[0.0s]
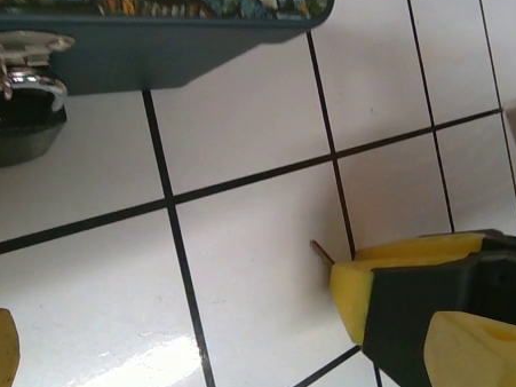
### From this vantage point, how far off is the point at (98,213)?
16.0 centimetres.

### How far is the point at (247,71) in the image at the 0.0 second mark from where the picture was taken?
20.7 centimetres.

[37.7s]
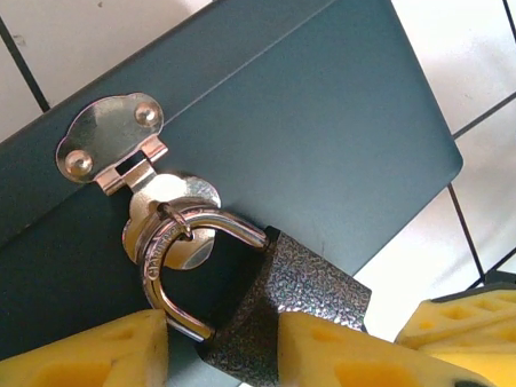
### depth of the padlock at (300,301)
9.6 centimetres.

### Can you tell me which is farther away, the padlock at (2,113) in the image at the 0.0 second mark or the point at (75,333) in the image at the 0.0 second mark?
The point at (75,333) in the image at the 0.0 second mark.

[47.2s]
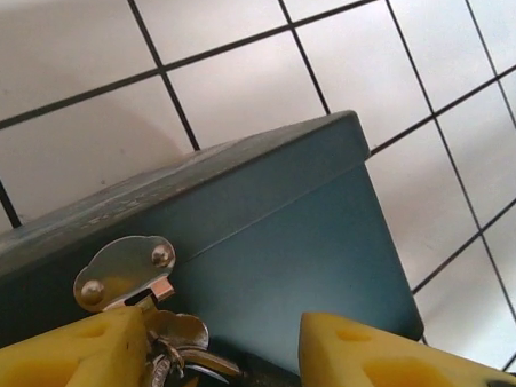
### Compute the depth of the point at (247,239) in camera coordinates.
11.2 centimetres.

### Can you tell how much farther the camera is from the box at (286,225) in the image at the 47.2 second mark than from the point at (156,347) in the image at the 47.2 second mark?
2.5 centimetres.

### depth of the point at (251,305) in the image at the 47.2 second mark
11.3 centimetres.

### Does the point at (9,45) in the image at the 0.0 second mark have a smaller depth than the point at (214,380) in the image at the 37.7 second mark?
Yes.

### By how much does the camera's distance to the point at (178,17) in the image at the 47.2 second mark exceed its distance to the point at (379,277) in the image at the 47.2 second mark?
11.3 centimetres.

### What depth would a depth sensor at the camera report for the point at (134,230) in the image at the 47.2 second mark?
9.6 centimetres.

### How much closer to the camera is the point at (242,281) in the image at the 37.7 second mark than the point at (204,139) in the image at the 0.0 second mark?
9.2 centimetres.

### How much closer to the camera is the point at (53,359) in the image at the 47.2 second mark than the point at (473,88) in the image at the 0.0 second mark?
27.1 centimetres.

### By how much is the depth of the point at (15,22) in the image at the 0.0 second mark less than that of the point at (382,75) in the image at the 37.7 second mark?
4.3 centimetres.

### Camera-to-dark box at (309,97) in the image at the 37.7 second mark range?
10.7 centimetres.

